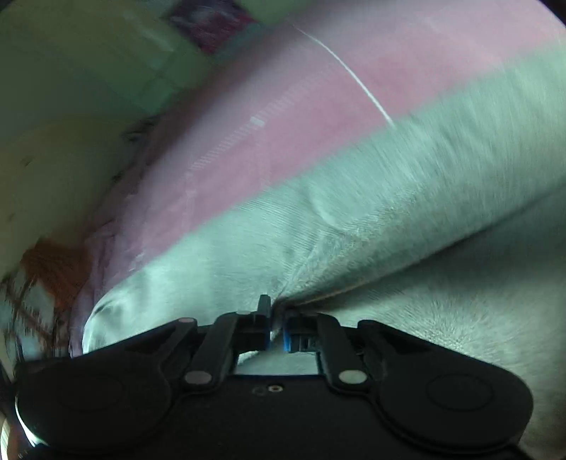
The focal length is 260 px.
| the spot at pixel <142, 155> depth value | 1006 mm |
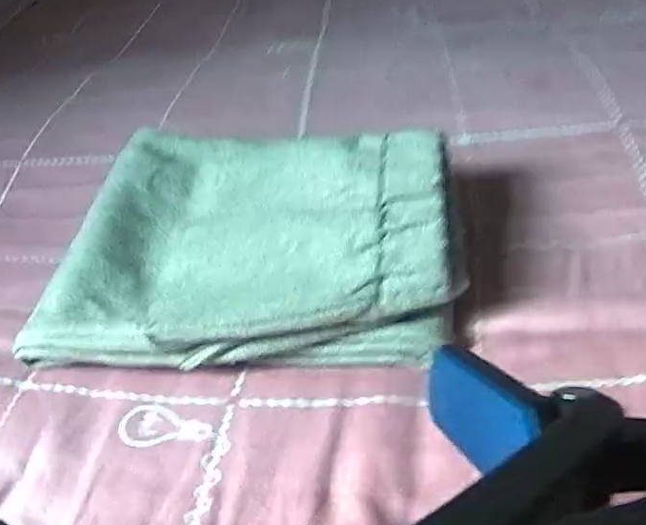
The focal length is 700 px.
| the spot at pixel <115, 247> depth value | 557 mm |
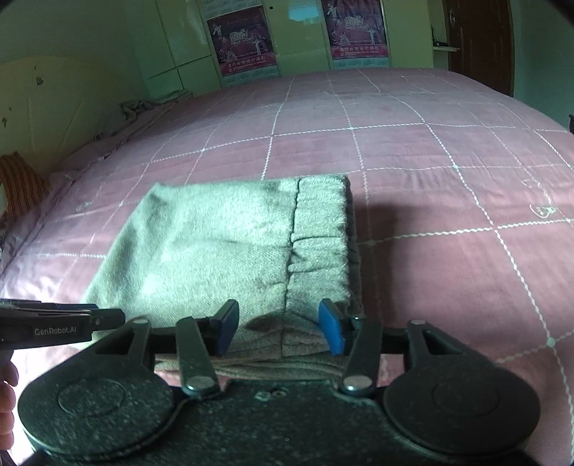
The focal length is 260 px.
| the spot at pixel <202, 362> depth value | 65 mm |
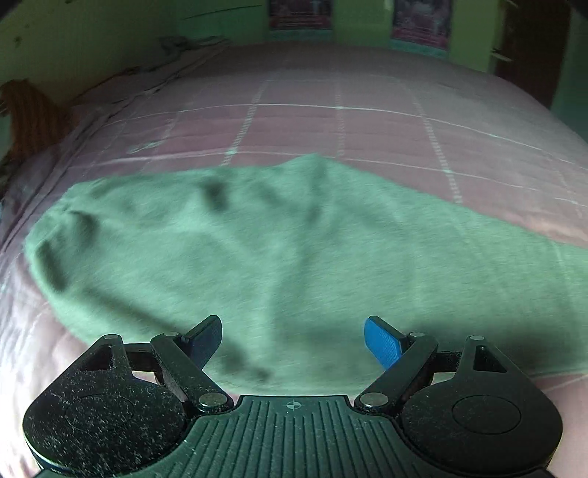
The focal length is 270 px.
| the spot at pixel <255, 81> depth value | 538 mm |
